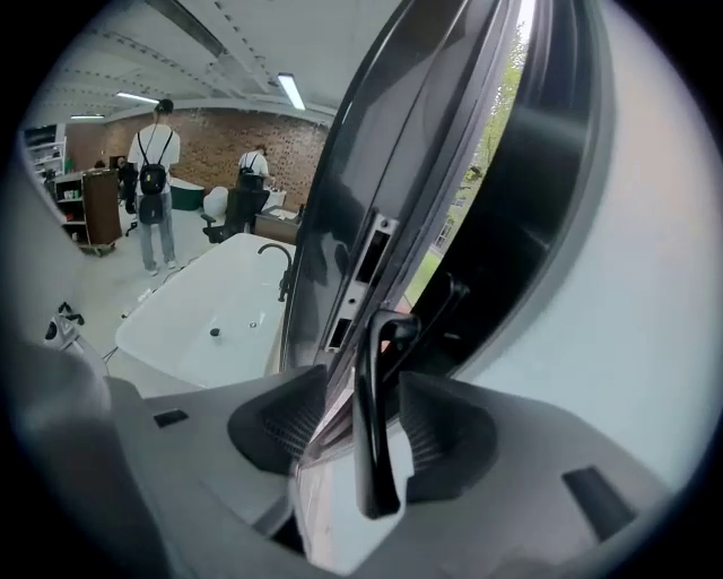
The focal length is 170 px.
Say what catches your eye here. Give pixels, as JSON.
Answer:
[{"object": "black handle", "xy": [373, 418]}]

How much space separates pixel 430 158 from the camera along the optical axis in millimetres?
102

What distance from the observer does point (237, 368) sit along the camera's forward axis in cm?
48.7

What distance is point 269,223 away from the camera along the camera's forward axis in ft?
5.29

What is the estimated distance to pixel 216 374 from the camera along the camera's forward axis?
42.9cm

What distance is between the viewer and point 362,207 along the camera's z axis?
116mm

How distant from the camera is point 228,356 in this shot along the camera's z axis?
19.88 inches

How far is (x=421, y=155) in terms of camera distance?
3.93 inches
